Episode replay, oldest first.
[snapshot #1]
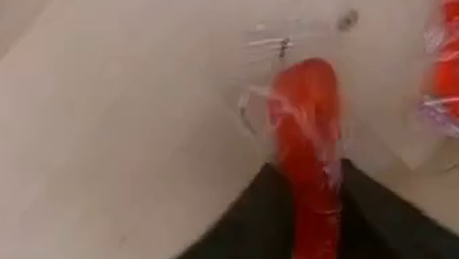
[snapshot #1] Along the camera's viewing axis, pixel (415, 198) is 10.2 cm out.
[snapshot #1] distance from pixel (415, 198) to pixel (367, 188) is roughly 2.4 cm
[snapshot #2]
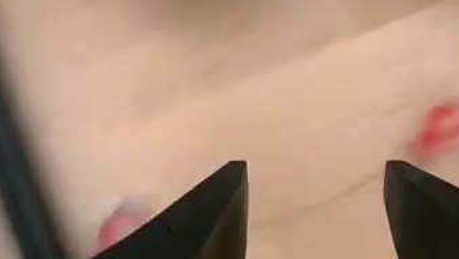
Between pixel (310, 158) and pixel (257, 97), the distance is 5.2 cm.
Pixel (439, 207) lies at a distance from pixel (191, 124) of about 21.6 cm.
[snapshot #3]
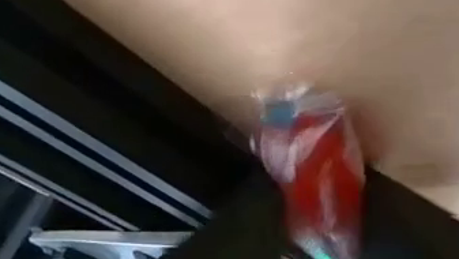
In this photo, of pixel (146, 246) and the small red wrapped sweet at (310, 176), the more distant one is pixel (146, 246).
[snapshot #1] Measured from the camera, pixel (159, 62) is 10.4 cm away.
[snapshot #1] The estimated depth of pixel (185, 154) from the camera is 10.7 cm.
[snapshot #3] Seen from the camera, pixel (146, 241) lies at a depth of 12.2 cm.
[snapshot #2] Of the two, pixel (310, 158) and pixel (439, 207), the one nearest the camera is pixel (439, 207).
